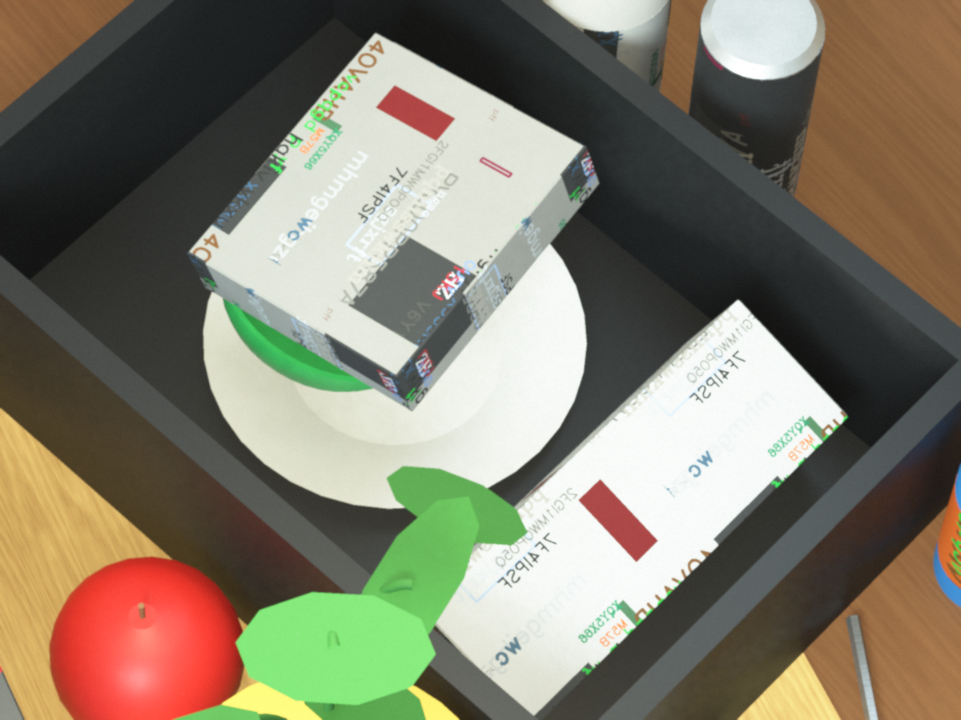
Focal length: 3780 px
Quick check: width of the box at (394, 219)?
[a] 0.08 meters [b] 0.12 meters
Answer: b
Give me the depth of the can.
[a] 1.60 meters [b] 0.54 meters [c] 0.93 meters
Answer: a
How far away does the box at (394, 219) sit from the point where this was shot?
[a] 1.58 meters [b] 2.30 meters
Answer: a
